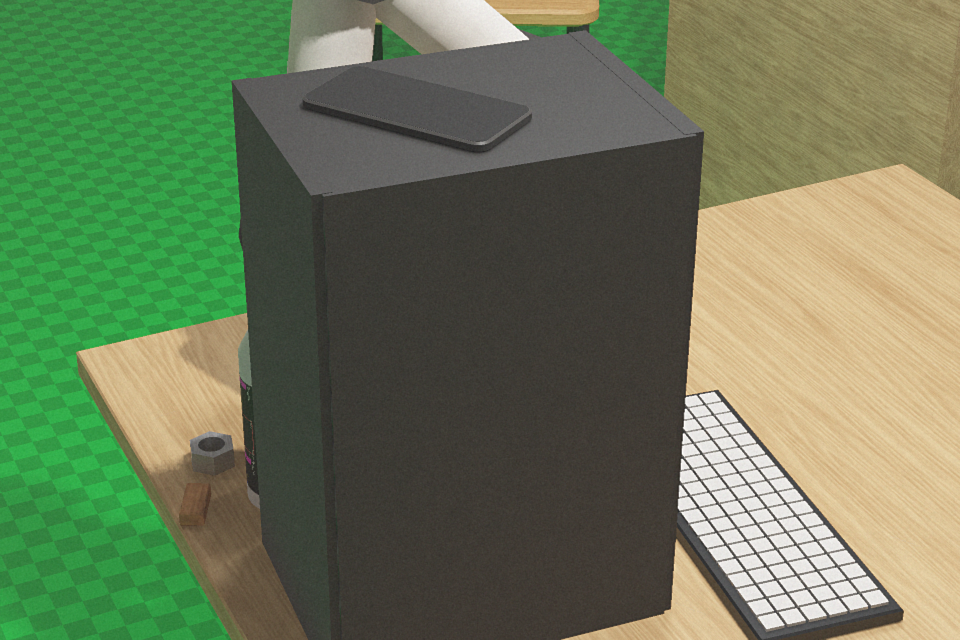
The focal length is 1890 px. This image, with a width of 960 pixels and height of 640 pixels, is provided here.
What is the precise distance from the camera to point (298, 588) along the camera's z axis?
5.037 ft

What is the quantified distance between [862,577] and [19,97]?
2822mm

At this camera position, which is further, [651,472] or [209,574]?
[209,574]

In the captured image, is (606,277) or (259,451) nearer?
(606,277)

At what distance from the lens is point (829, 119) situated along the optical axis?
9.528ft

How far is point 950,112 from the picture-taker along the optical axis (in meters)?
2.645

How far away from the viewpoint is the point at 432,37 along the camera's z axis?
169.9 cm

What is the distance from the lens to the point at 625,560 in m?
1.521

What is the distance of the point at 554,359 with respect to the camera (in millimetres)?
1398

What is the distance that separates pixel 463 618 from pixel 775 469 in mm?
377

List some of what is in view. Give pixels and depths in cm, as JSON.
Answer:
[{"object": "keyboard", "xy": [767, 536], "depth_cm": 163.3}, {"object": "nut", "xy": [212, 453], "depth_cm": 173.1}]

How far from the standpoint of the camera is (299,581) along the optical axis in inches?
60.09

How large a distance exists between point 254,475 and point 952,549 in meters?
0.614

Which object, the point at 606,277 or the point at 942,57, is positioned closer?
the point at 606,277

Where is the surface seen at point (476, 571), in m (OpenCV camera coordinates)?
(-0.003, 0.195, 1.469)

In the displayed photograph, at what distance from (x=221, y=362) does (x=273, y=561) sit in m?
0.346

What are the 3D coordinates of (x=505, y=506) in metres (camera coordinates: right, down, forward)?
(0.020, 0.143, 1.448)

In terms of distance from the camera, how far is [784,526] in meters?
1.643
